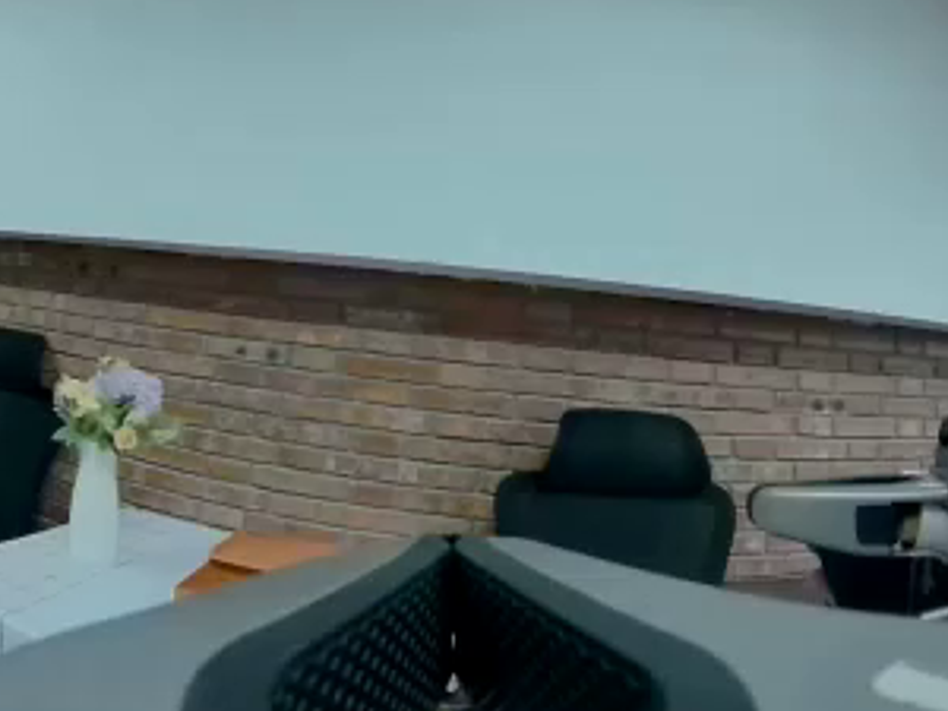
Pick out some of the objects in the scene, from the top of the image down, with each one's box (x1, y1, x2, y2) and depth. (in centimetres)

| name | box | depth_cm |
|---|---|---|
| flower bouquet | [54, 357, 180, 566] | 73.3 |
| black armchair | [496, 411, 736, 585] | 90.0 |
| white flower vase | [70, 446, 120, 566] | 70.9 |

